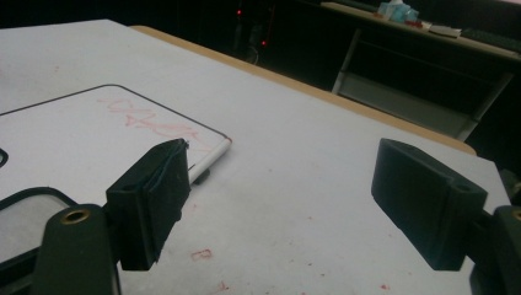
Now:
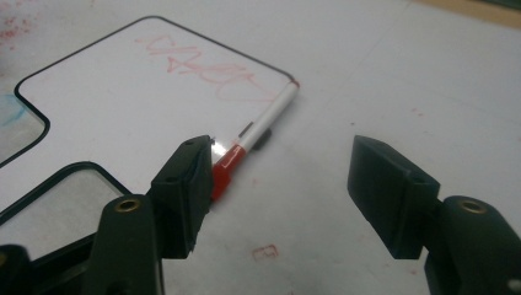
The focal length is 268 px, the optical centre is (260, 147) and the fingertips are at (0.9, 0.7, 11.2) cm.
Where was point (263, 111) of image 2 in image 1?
[203, 157]
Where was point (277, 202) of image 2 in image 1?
[212, 220]
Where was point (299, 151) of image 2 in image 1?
[230, 186]
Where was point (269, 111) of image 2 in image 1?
[208, 156]
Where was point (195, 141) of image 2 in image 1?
[165, 146]
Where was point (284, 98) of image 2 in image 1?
[220, 148]
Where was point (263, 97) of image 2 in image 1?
[203, 148]
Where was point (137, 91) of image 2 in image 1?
[97, 137]
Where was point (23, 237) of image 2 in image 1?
out of view
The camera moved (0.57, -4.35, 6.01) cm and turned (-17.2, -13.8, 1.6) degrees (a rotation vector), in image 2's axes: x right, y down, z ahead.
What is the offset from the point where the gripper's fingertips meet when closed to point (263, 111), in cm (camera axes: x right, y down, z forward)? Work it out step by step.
Same point in image 1: (203, 157)
Lens distortion: small
With the camera's turn undone = (203, 157) rotated by (17.2, 13.8, -1.6) degrees = (267, 76)
Disparity in y = 76 - 111 = -35 px
Pixels from centre = 76 - 147 = -71 px
Depth = (focal length * move down - pixels from centre * move ahead) / disparity = (268 * (-4.35) - (-71) * 6.01) / (-35) = (-1165.8 - (-426.71)) / (-35) = -739.09 / (-35) = 21.1 cm
Right of the camera = (x - centre x) * depth / focal length = (263 - 260) * 21.1 / 268 = 0.2 cm
Down from the camera = (y - centre y) * depth / focal length = (111 - 147) * 21.1 / 268 = -2.8 cm
Offset = (right, down, depth) - fingertips = (0.2, -2.8, 21.1) - (0.9, 0.7, 11.2) = (-0.7, -3.5, 9.9) cm
If I closed now, would that point be between the fingertips? no
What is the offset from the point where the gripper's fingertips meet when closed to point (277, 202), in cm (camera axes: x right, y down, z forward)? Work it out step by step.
Same point in image 1: (212, 220)
Lens distortion: small
With the camera's turn undone = (212, 220) rotated by (17.2, 13.8, -1.6) degrees = (279, 137)
Disparity in y = 137 - 202 = -65 px
Pixels from centre = 137 - 147 = -10 px
Depth = (focal length * move down - pixels from centre * move ahead) / disparity = (268 * (-4.35) - (-10) * 6.01) / (-65) = (-1165.8 - (-60.1)) / (-65) = -1105.7 / (-65) = 17.0 cm
Right of the camera = (x - centre x) * depth / focal length = (277 - 260) * 17.0 / 268 = 1.1 cm
Down from the camera = (y - centre y) * depth / focal length = (202 - 147) * 17.0 / 268 = 3.5 cm
Offset = (right, down, depth) - fingertips = (1.1, 3.5, 17.0) - (0.9, 0.7, 11.2) = (0.2, 2.8, 5.8) cm
If I closed now, would that point be between the fingertips? no
